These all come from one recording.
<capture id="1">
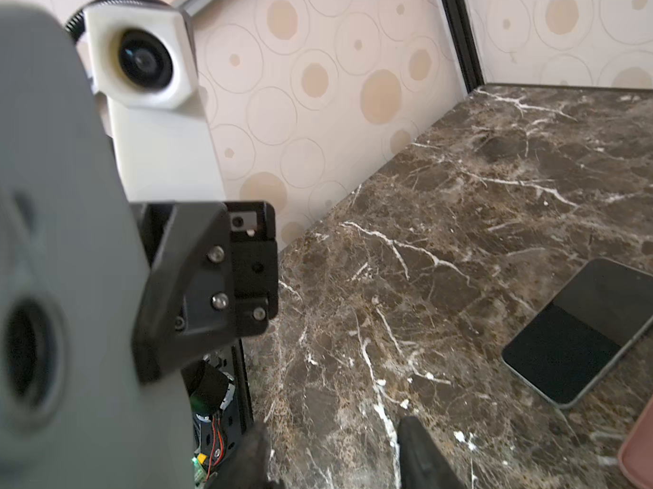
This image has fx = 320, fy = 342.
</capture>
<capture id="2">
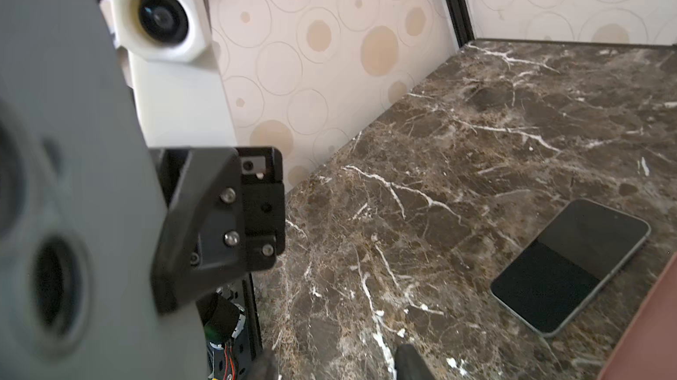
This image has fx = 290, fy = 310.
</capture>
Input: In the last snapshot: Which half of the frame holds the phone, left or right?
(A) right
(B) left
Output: A
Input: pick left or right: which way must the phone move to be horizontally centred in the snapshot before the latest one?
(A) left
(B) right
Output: A
